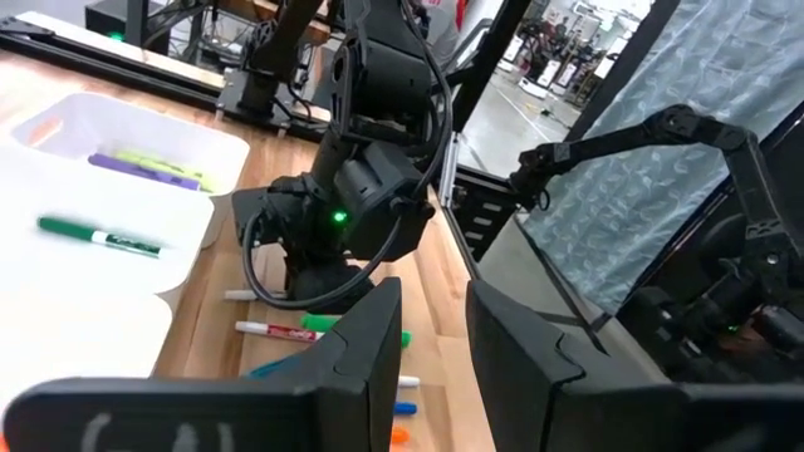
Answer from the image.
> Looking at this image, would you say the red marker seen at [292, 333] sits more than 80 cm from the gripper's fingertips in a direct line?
nope
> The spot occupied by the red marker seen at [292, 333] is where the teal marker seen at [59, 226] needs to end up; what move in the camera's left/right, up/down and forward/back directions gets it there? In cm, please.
21.7 cm right; 10.7 cm down; 2.2 cm forward
